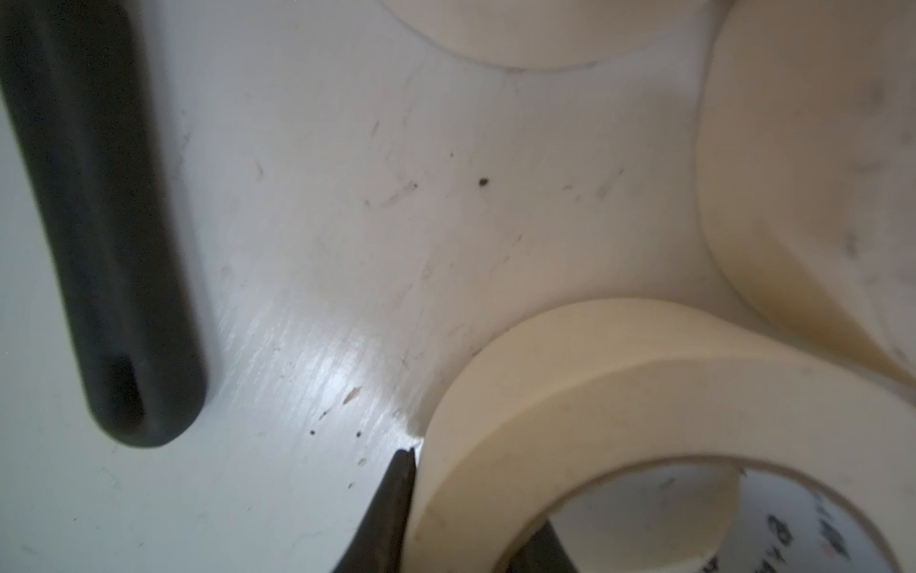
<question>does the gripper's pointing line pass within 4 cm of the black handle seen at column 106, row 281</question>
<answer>no</answer>
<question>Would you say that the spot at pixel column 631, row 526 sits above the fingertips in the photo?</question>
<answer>no</answer>
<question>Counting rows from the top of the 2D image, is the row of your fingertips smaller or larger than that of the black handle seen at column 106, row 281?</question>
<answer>larger</answer>
